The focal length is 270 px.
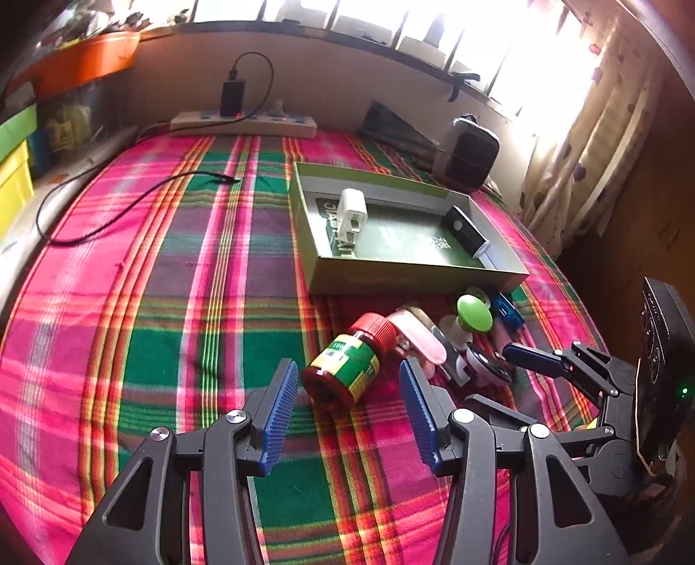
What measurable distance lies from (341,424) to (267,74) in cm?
57.2

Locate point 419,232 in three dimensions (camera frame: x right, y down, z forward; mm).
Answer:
(81, -70, 286)

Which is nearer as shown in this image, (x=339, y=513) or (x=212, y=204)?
(x=339, y=513)

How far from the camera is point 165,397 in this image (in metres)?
0.11

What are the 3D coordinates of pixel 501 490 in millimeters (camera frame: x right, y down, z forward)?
(106, 134, 124)

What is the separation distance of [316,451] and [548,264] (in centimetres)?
49.0

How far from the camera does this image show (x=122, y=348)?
0.12 meters

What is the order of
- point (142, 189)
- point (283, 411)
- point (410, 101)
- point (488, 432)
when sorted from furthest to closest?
point (410, 101), point (142, 189), point (283, 411), point (488, 432)

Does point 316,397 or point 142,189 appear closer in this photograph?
point 316,397

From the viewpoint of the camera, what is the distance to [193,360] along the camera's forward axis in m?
0.13

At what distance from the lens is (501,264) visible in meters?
0.29

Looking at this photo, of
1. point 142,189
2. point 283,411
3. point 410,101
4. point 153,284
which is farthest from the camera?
point 410,101

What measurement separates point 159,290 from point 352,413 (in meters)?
0.15

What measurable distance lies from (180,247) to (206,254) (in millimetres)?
25

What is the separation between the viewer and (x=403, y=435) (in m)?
0.14

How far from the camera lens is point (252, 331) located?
0.515ft

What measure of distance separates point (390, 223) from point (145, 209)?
25.6cm

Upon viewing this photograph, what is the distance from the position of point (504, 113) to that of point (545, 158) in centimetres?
16.5

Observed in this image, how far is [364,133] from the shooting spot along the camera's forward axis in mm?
508

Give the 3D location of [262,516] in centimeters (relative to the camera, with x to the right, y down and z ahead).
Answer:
(-4.1, 10.7, 9.2)

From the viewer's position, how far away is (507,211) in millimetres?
502

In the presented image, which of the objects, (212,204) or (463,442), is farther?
(212,204)

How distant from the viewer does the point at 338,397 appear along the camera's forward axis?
12.9 centimetres
